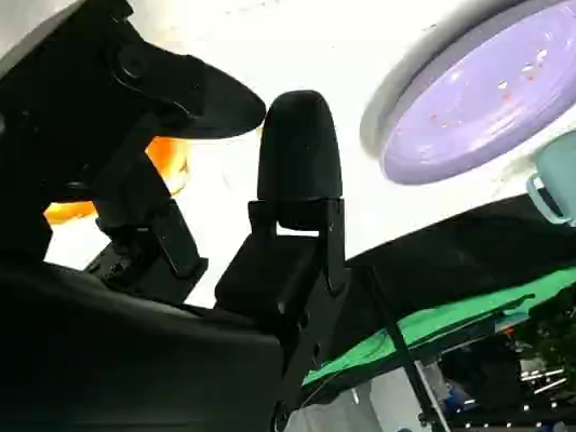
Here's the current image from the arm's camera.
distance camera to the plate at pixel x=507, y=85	14.0 inches
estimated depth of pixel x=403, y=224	21.1 inches
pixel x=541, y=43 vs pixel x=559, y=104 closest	pixel x=541, y=43
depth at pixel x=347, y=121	12.4 inches
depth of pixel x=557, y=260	29.9 inches
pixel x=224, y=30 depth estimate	8.7 inches
